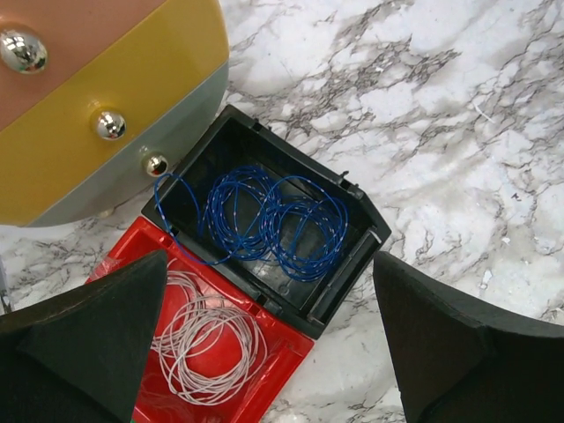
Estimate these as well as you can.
distance from camera to point (275, 230)?
Answer:
0.340 metres
From where this photo was taken, how far away is point (28, 17)?
Answer:
0.167 metres
Give me the range from the camera to point (301, 294).
Answer:
0.335 metres
Of the two, point (496, 164) and point (367, 243), which is closest to the camera?
Answer:
point (367, 243)
Say how far point (28, 17) is from point (301, 294).
Answer:
0.279 metres
What's the depth of point (492, 38) in this frame?
Answer:
0.382 metres
How far into the scene is point (229, 290), counting from the camera?
Answer:
0.266 metres
How far from point (496, 164) is point (275, 230)?
Answer:
0.238 metres
